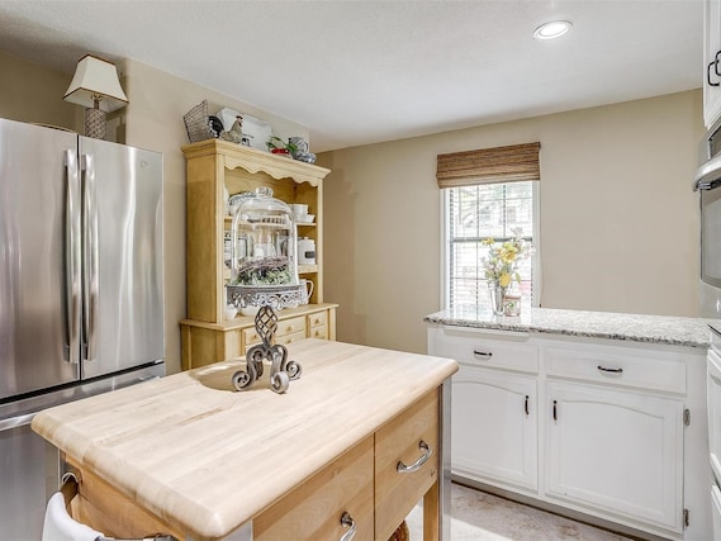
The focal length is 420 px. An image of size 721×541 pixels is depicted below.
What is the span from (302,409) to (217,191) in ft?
6.40

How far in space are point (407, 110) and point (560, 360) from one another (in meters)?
2.24

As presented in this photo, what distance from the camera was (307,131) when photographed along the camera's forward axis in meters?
3.87

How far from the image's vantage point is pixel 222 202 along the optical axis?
104 inches

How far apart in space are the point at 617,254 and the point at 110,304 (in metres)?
3.44

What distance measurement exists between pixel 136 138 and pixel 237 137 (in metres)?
0.60

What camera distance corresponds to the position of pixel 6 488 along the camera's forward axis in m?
1.58

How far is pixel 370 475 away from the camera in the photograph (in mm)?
1028

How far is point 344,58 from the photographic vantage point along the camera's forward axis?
8.10 ft

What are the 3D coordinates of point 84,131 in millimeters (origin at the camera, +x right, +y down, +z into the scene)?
(-1731, -873, 2609)

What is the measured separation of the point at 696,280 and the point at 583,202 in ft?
3.10

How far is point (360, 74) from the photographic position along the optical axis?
2684 millimetres

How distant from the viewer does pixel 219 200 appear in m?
2.63

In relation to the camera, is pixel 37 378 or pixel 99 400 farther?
pixel 37 378

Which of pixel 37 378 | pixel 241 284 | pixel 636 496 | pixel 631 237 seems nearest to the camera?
pixel 241 284

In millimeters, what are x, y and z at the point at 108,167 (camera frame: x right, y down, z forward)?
(-1166, -474, 1926)

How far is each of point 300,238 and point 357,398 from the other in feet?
8.43

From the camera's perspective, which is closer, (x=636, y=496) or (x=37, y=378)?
(x=37, y=378)

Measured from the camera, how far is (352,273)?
461 centimetres

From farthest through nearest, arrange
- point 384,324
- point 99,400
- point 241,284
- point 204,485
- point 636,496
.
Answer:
point 384,324 → point 636,496 → point 241,284 → point 99,400 → point 204,485

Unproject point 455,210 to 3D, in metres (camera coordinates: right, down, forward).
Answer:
(0.91, -0.57, 4.03)

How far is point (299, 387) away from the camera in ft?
3.88

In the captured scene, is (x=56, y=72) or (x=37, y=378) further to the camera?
(x=56, y=72)
